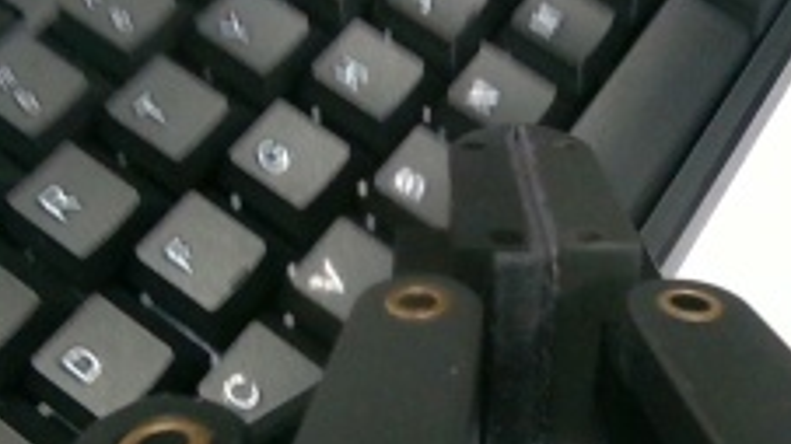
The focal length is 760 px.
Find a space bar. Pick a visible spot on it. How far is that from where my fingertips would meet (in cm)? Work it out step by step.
Where the fingertips would meet: pixel (492, 229), depth ≈ 10.8 cm
Space bar: pixel (645, 78), depth ≈ 12.4 cm
Ahead = object depth − fingertip depth = 12.4 − 10.8 = 1.6 cm
Right of the fingertips ≈ 2.6 cm
Down from the fingertips ≈ -2.5 cm
Total distance = √(ahead² + right² + down²) = √(1.6² + 2.6² + (-2.5)²) = 3.9 cm
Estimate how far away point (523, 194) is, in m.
0.090
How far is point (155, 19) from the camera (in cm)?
11.6
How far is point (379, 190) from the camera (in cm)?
11.1
